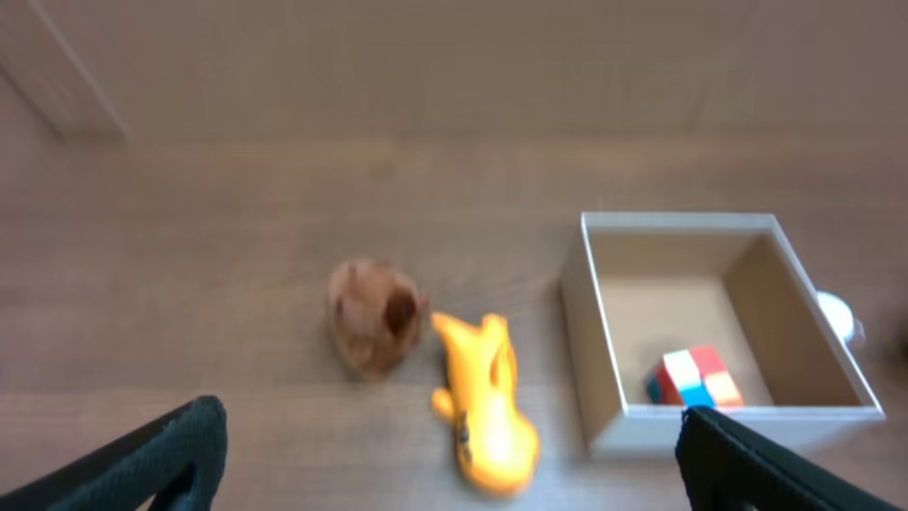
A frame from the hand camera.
How much jaw opening does the brown plush toy at [376, 305] require in m?
0.096m
What distance is the brown plush toy at [376, 305] from the camera at in m?
0.372m
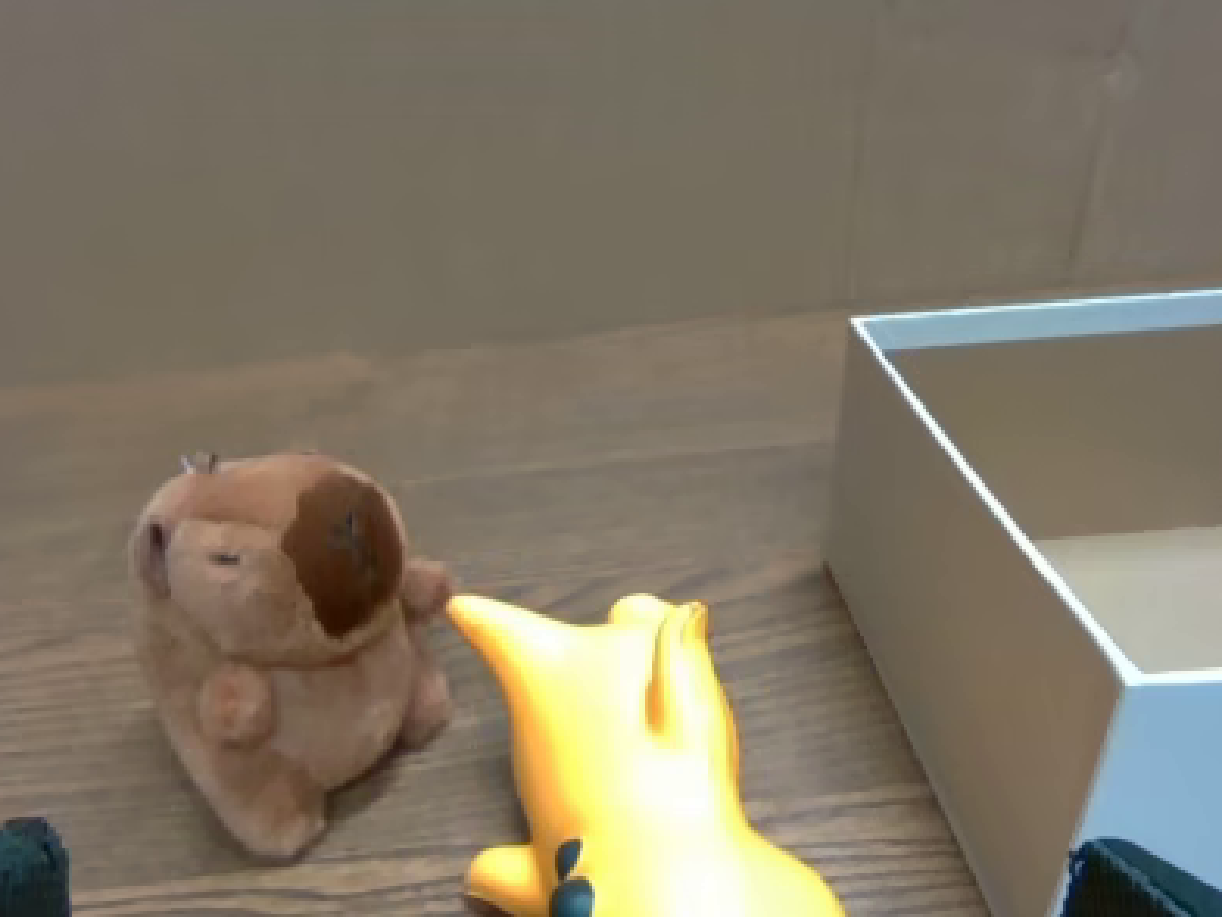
What distance is the brown plush toy from the camera at in m?
0.258m
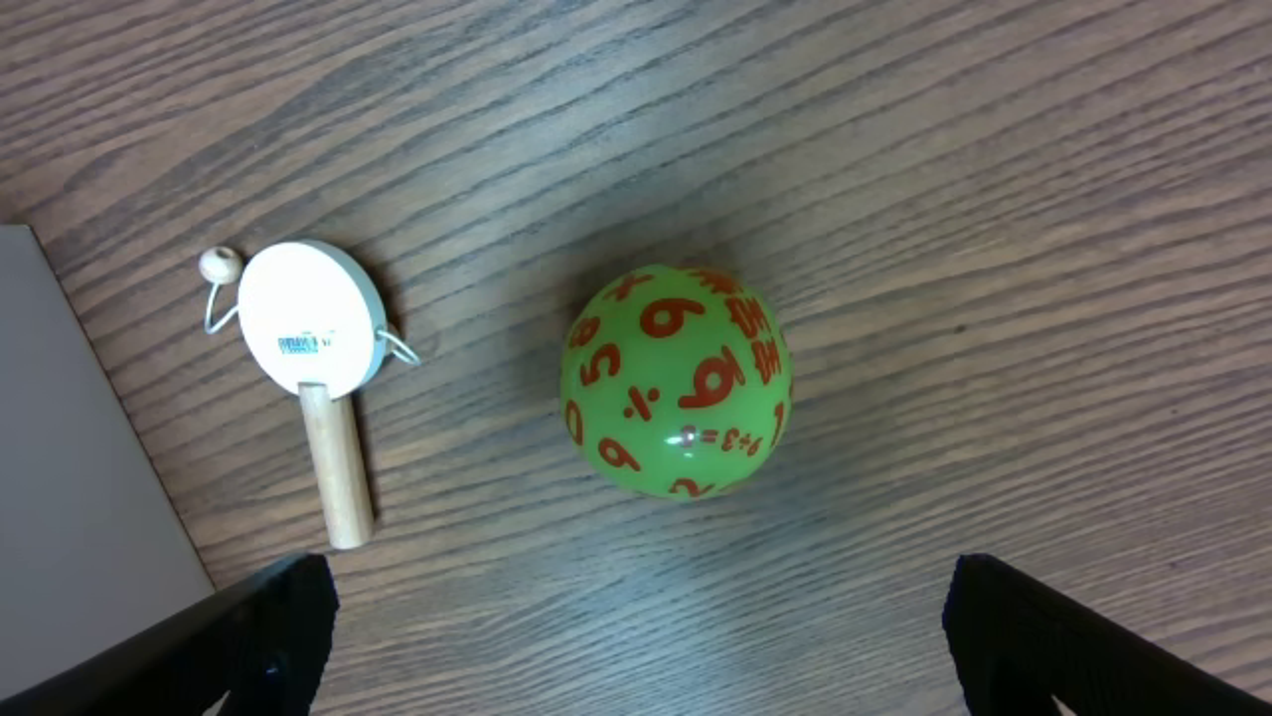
What distance is the wooden handle from the camera at in m?
0.206m
